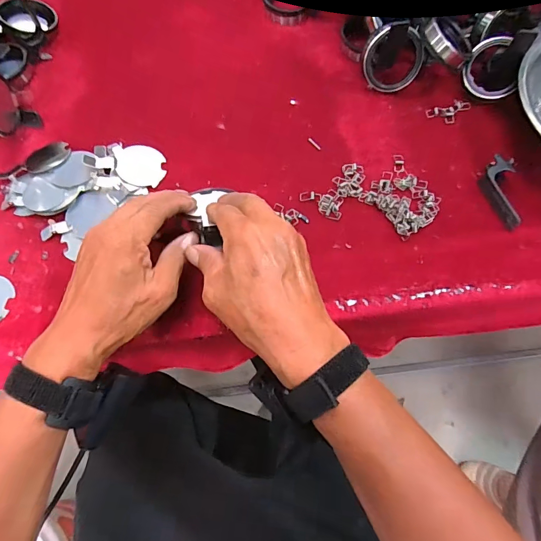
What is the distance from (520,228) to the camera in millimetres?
396

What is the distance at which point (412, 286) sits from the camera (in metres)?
0.374

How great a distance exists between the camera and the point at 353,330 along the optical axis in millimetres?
375

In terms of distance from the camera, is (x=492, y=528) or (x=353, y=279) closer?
(x=492, y=528)

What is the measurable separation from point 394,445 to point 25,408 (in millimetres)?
249

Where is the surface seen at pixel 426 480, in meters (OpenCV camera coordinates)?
(0.094, 0.126, 0.227)

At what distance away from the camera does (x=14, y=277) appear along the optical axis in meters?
0.376

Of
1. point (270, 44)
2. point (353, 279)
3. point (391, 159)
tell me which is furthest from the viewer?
point (270, 44)

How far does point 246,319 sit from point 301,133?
11.11 inches

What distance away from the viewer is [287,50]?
0.511 meters

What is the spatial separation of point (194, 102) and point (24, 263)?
27.0 centimetres

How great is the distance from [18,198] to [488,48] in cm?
57.1

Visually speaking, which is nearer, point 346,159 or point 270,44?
point 346,159

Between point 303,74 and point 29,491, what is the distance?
0.513 metres

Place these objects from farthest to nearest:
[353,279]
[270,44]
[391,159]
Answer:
[270,44]
[391,159]
[353,279]

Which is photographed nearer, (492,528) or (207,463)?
(492,528)

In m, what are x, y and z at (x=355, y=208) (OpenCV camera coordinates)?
(0.092, -0.067, 0.408)

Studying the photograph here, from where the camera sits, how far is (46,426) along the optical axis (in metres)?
0.265

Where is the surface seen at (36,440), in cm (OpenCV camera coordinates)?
(-16.1, 11.7, 26.1)

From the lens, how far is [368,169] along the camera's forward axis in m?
0.425

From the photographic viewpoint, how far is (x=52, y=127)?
453 mm

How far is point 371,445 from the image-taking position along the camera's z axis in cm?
23.5

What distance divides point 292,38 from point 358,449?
1.699 feet
